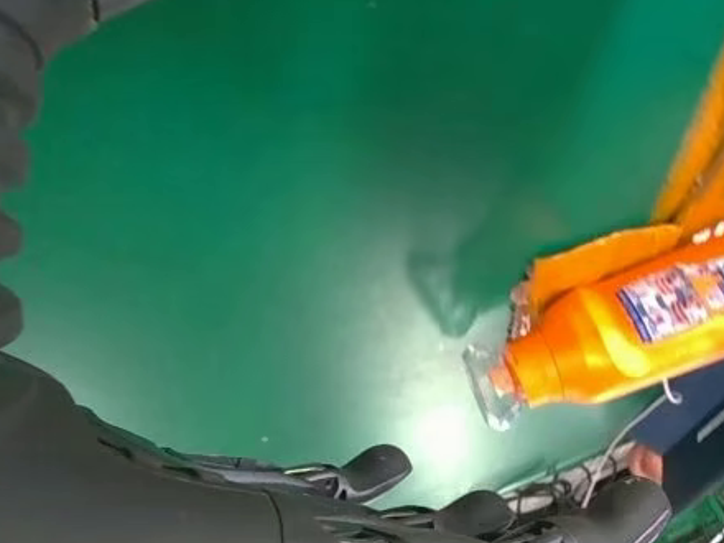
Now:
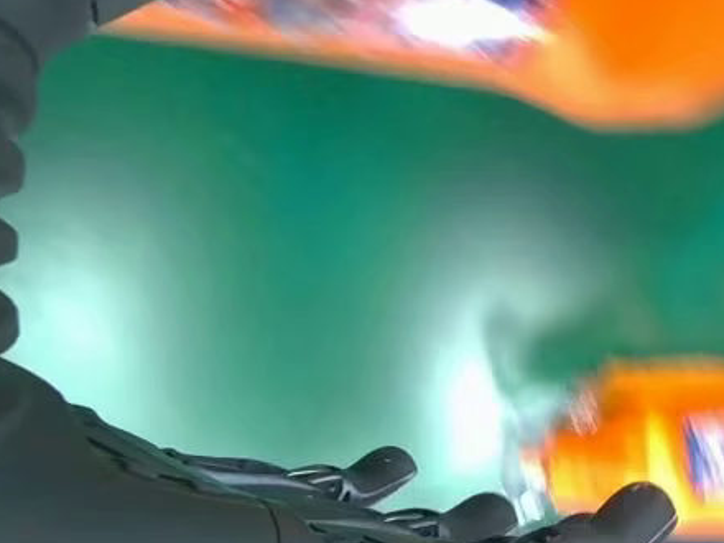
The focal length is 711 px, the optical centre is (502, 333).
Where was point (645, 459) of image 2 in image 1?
[598, 338]
